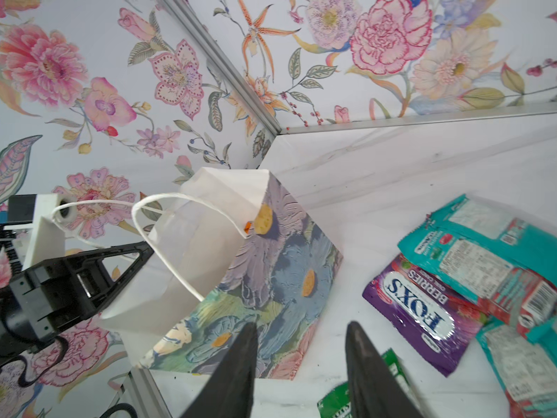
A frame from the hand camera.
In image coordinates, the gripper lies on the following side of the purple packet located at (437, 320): left.
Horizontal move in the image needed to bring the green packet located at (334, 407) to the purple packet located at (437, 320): right.
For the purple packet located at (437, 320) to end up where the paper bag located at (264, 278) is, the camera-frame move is 21.3 centimetres to the left, 6.7 centimetres up and 5.1 centimetres back.
